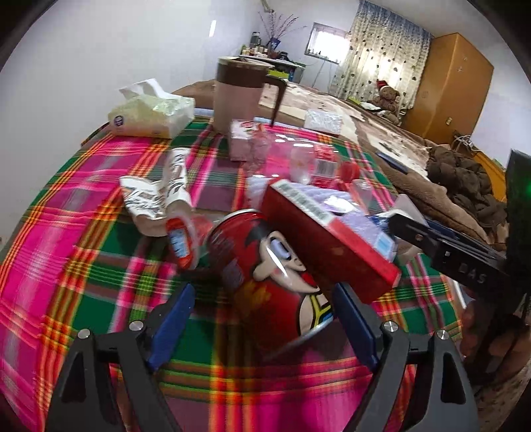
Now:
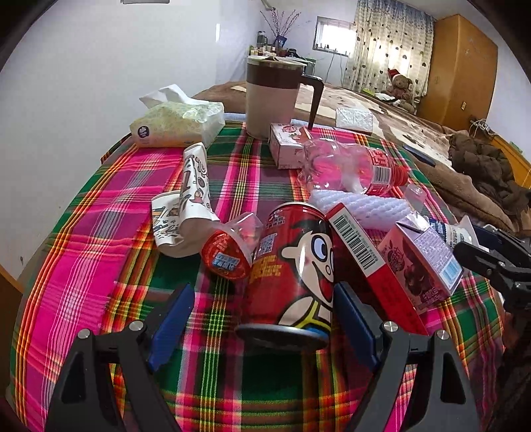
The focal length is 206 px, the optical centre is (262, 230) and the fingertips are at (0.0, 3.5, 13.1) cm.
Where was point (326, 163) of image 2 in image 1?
[270, 155]
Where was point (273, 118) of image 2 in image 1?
[238, 115]
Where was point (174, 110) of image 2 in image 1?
[147, 103]
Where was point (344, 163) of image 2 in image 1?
[289, 156]
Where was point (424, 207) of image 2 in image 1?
[376, 204]
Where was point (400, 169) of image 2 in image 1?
[352, 166]
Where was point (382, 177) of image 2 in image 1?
[325, 170]
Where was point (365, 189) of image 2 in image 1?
[308, 181]
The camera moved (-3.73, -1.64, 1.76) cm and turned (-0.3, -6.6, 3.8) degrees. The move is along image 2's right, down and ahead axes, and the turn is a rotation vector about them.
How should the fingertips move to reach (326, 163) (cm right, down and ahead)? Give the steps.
Match in image 1: (270, 155)
Lens distortion: too large to triangulate
Depth by eye ≈ 17.9 cm
Right of the camera ≈ 6.0 cm
Down from the camera ≈ -6.3 cm
Offset = (right, down, depth) - fingertips = (6.0, -6.3, 17.9) - (0.0, 3.5, 13.1) = (6.0, -9.8, 4.8) cm
Between the fingers? no
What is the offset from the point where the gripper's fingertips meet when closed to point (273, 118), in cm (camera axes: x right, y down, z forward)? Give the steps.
Match in image 1: (238, 115)
Lens distortion: too large to triangulate
Depth by eye ≈ 27.5 cm
Right of the camera ≈ 1.7 cm
Down from the camera ≈ -16.7 cm
Offset = (right, down, depth) - fingertips = (1.7, -16.7, 27.5) - (0.0, 3.5, 13.1) = (1.7, -20.2, 14.4) cm
Between the fingers? no
